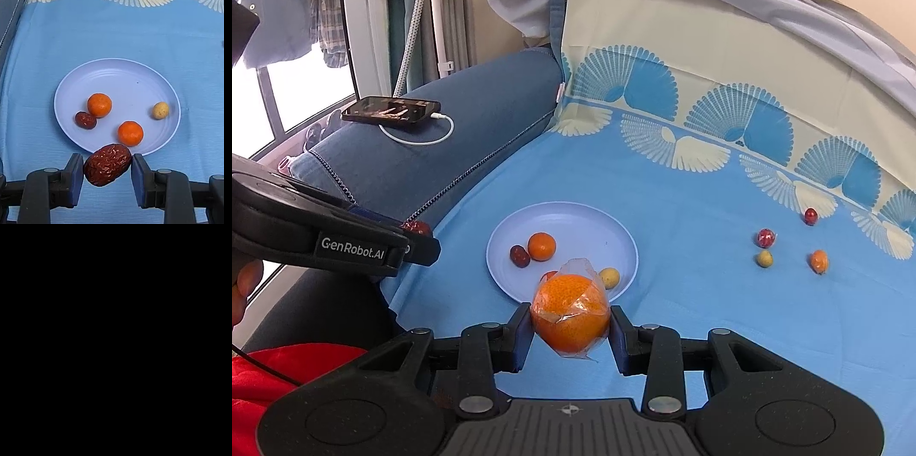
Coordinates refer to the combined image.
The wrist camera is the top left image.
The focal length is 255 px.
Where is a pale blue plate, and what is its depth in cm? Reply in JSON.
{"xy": [115, 81], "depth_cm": 44.7}
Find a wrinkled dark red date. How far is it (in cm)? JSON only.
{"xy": [107, 164], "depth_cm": 13.7}
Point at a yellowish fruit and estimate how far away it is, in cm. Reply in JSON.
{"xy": [160, 110], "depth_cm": 39.2}
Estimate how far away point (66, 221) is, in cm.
29.6
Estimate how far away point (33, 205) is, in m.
0.074
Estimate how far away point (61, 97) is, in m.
0.401
